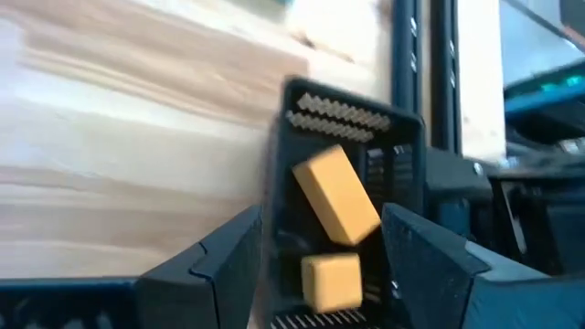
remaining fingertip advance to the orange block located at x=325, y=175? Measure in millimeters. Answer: About 90 millimeters.
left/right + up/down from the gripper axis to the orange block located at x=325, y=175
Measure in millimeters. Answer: Right: 7 millimeters, down: 21 millimeters.
